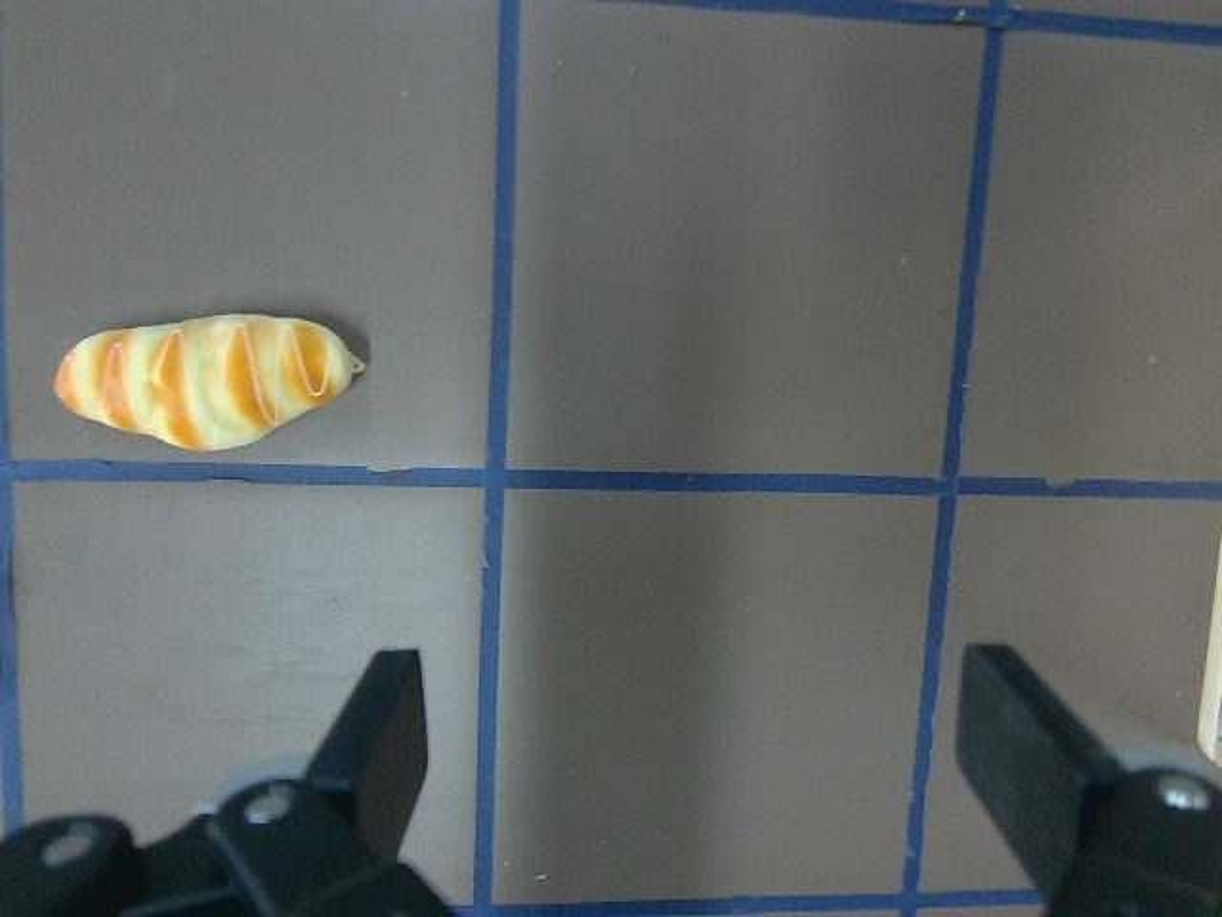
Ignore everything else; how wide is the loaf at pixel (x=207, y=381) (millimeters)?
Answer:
approx. 61 mm
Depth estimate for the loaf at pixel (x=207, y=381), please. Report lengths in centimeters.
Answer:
approx. 40.1 cm
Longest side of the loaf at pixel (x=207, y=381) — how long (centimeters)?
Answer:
approx. 13.5 cm
